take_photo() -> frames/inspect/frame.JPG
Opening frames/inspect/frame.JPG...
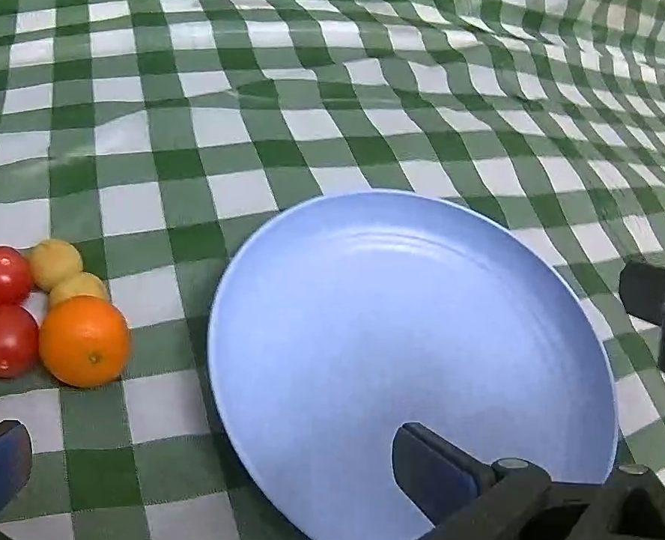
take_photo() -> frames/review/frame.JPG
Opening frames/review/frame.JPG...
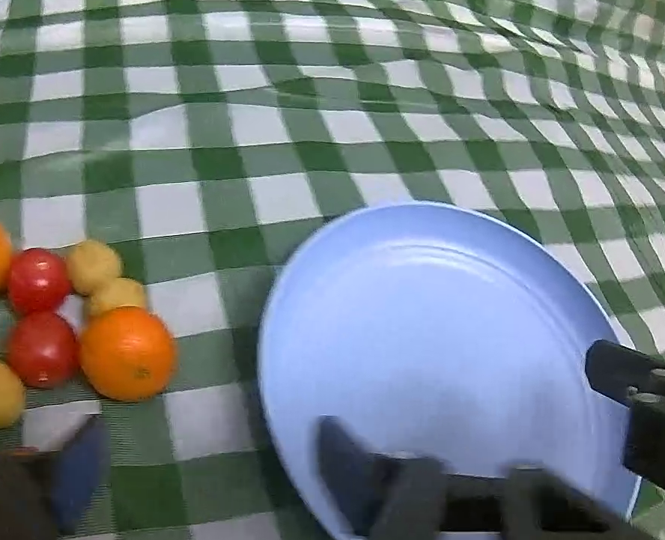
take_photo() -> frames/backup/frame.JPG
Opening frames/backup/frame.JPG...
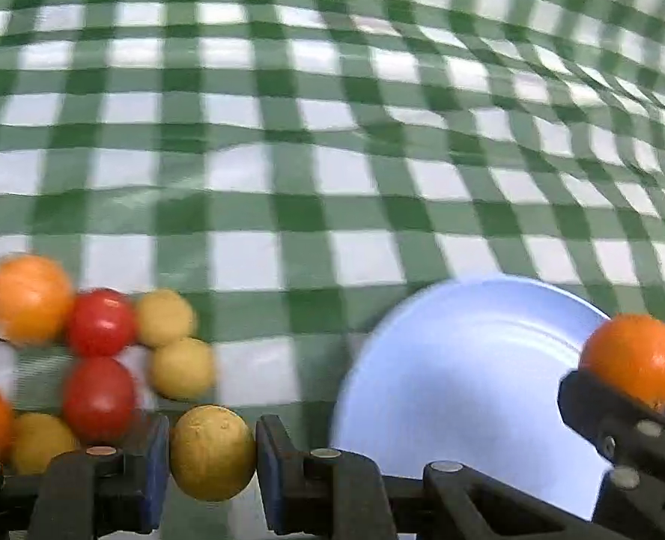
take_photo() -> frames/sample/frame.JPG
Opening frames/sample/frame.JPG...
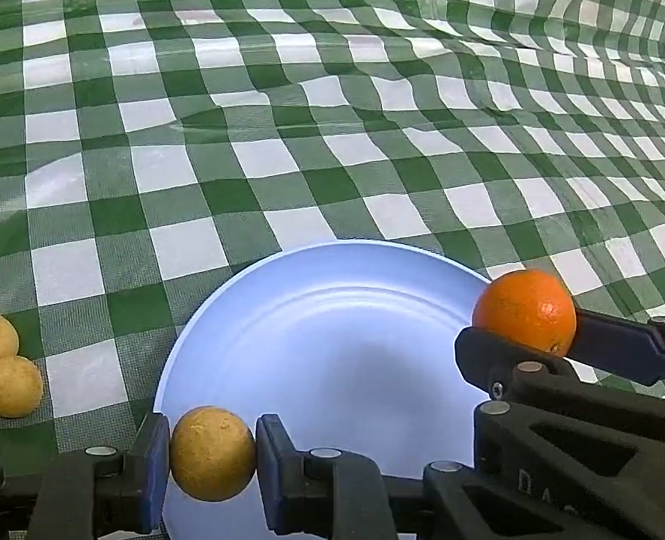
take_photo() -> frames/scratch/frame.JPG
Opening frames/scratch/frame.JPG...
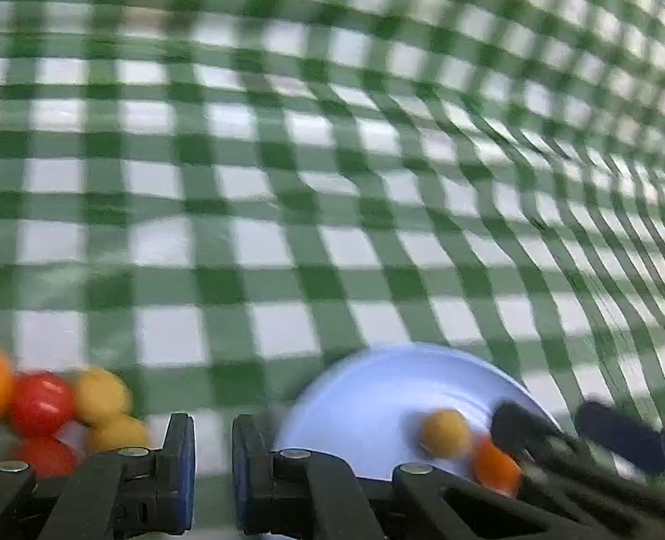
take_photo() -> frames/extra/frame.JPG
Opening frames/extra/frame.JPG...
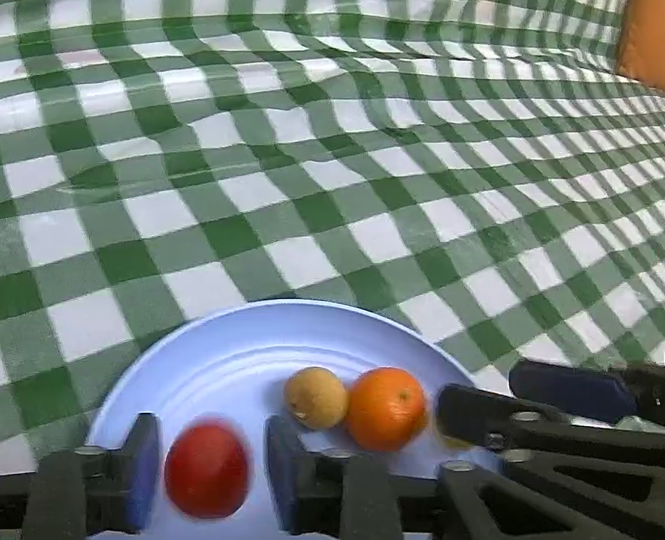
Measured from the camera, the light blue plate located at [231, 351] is 24 cm away.
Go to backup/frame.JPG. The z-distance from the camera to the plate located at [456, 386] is 24 cm.
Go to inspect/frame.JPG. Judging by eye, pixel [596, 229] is 37 cm from the camera.
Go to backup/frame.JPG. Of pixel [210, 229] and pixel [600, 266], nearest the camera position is pixel [210, 229].
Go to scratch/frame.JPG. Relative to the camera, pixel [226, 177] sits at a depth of 35 cm.
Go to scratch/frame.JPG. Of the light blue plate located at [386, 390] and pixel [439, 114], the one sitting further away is pixel [439, 114].
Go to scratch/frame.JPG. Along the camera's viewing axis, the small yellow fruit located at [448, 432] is 27 cm out.
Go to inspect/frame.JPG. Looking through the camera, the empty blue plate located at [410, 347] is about 26 cm away.
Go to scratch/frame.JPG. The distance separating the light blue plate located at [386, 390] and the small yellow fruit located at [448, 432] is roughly 4 cm.
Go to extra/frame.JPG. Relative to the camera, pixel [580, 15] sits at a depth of 74 cm.
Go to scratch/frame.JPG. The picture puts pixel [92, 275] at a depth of 26 cm.
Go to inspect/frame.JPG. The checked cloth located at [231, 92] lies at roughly 35 cm from the camera.
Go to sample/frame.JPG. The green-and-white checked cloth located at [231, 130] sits 32 cm from the camera.
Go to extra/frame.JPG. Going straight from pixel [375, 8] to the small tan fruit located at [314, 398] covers 44 cm.
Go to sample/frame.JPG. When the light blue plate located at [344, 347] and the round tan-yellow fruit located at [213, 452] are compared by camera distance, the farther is the light blue plate.
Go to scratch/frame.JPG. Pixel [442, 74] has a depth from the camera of 52 cm.
